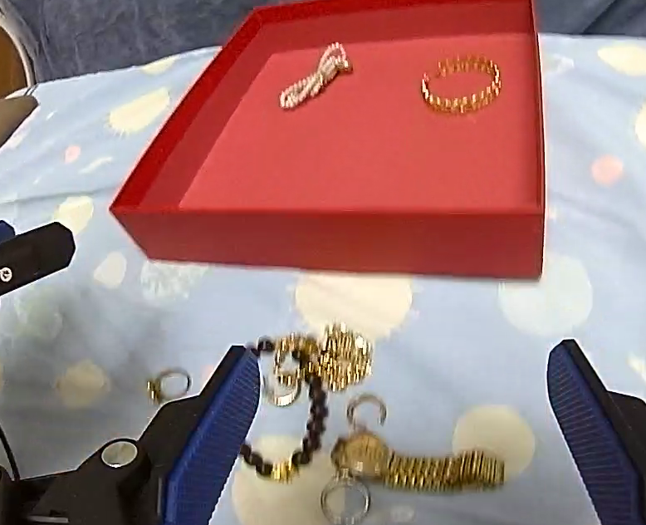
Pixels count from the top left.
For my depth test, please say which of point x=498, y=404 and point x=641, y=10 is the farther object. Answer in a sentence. I'd go with point x=641, y=10.
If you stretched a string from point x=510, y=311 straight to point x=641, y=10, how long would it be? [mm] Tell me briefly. Around 668 millimeters.
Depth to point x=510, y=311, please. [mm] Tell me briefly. 230 millimeters.
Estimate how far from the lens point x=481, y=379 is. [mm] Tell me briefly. 215 millimeters, roughly.
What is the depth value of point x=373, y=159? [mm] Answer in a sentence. It's about 319 millimeters away.
